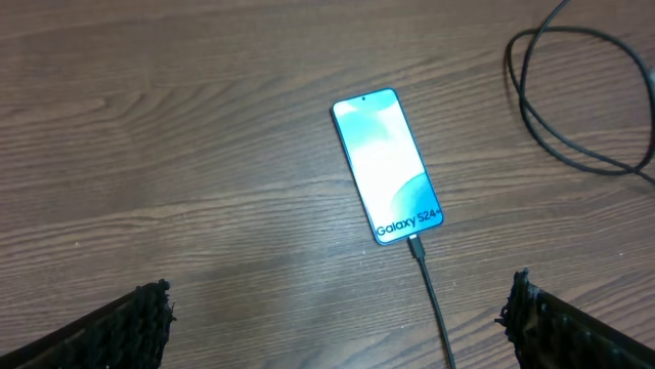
In this image, the depth of point (265,154) is roughly 14 in.
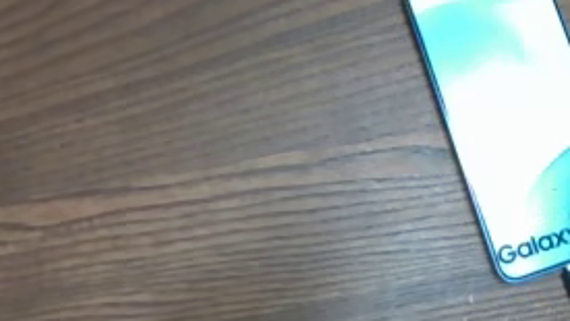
In this image, the depth of point (71,284) is roughly 13 in.
